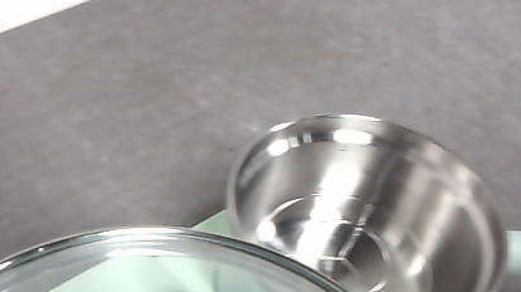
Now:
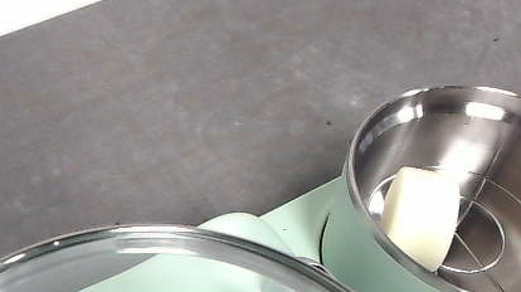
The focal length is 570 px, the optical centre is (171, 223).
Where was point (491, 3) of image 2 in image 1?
[381, 29]
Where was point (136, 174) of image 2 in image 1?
[39, 207]
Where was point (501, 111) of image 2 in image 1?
[369, 137]
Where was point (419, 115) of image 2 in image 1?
[297, 145]
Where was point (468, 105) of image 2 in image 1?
[338, 132]
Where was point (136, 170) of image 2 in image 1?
[39, 203]
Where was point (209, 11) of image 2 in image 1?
[114, 41]
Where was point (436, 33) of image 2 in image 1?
[330, 59]
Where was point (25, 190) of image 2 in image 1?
out of view
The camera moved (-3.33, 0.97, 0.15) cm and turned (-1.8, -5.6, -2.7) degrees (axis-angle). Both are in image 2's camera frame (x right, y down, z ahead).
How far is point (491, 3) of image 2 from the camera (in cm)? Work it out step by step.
In image 1: (381, 29)
Lens distortion: small
With the camera's turn undone = (381, 29) rotated by (1.8, 5.6, 2.7) degrees = (460, 12)
Parallax in x = 460 - 491 = -31 px
Pixels from centre = 460 - 171 = 289 px
Depth = (focal length · move right - pixels from centre · move ahead) / parallax = (570 · (-3.33) - 289 · 0.15) / (-31) = (-1898.1 - 43.35) / (-31) = -1941.45 / (-31) = 62.6 cm
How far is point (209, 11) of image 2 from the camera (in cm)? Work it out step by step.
In image 1: (114, 41)
Lens distortion: small
With the camera's turn undone = (114, 41) rotated by (1.8, 5.6, 2.7) degrees = (179, 21)
Parallax in x = 179 - 209 = -30 px
Pixels from centre = 179 - 171 = 8 px
Depth = (focal length · move right - pixels from centre · move ahead) / parallax = (570 · (-3.33) - 8 · 0.15) / (-30) = (-1898.1 - 1.2) / (-30) = -1899.3 / (-30) = 63.3 cm
